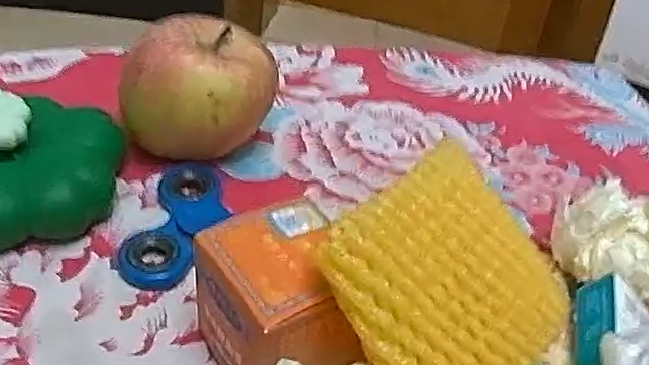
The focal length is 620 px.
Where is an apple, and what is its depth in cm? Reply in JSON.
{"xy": [200, 89], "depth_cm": 25.8}
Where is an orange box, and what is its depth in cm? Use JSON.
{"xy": [260, 285], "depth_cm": 17.7}
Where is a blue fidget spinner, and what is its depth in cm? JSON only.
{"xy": [175, 225], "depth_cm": 25.6}
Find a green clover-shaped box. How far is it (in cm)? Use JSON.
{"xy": [24, 179], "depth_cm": 24.6}
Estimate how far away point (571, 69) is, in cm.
42.0
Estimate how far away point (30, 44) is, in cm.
152.9
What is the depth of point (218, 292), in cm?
19.0
